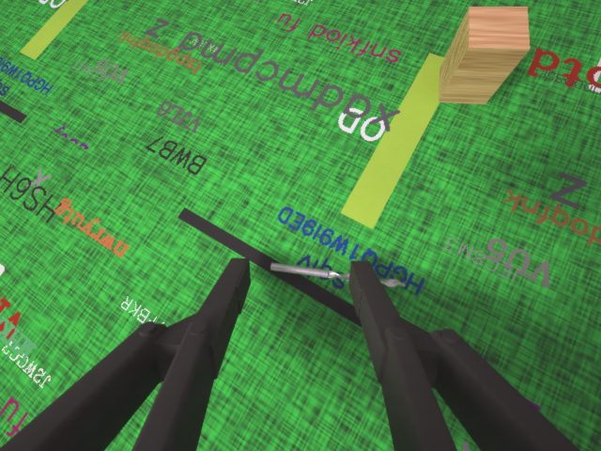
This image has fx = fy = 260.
(1) Say the depth of point <372, 149>. [mm]
Solution: 150 mm
(2) Estimate how far from the lens point <26, 88> is. [mm]
Solution: 193 mm
(3) camera to point <139, 213> distance pls
[mm]
Solution: 156 mm
(4) How far is it from point <372, 149> over to point <500, 140> in mm?
Solution: 68 mm
(5) Is the gap between the camera and the block at <484, 54> smaller than 56 mm? (yes/no)
Solution: no
(6) Measure the block at <484, 54> to point <255, 103>, straight line. [mm]
Solution: 122 mm
(7) Given point <293, 106> and point <547, 229>, return the one farther from the camera.
Solution: point <293, 106>
(8) Tell me the distance from the viewpoint to point <255, 103>. [mm]
Solution: 167 mm
